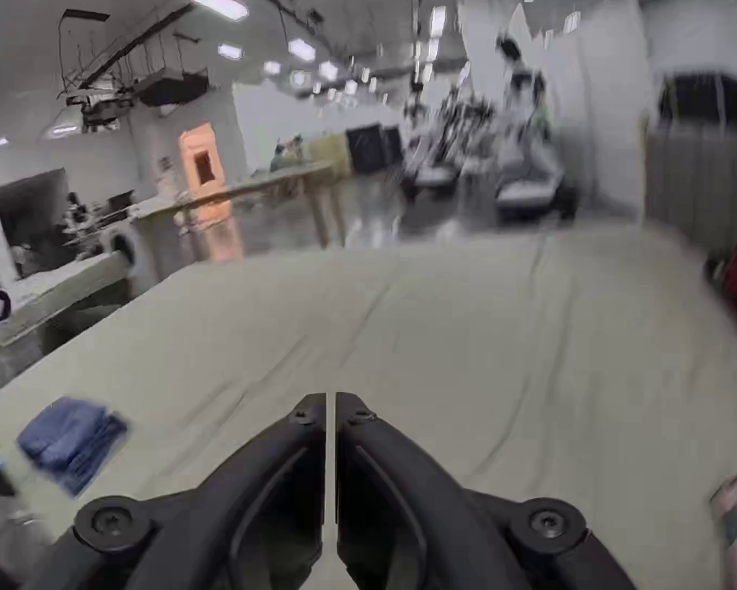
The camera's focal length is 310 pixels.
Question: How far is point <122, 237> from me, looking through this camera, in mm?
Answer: 2166

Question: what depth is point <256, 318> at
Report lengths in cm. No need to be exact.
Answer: 75

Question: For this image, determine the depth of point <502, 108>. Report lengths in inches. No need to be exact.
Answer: 74

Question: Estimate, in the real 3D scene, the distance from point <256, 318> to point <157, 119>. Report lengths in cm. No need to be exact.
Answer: 833

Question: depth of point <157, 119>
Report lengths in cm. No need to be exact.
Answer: 571

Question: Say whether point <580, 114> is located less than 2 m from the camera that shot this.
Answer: No

